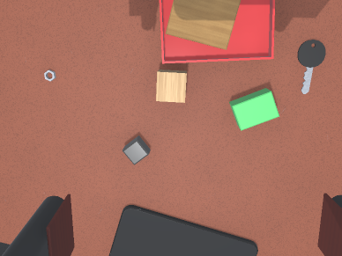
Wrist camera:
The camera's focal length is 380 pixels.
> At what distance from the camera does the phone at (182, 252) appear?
Roughly 41.9 cm from the viewpoint.
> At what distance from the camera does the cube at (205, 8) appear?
Roughly 31.5 cm from the viewpoint.
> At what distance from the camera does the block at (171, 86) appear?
Roughly 35.9 cm from the viewpoint.
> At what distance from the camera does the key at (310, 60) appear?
Roughly 37.3 cm from the viewpoint.
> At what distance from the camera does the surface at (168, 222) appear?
Roughly 41.2 cm from the viewpoint.
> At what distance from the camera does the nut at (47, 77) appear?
Roughly 38.5 cm from the viewpoint.
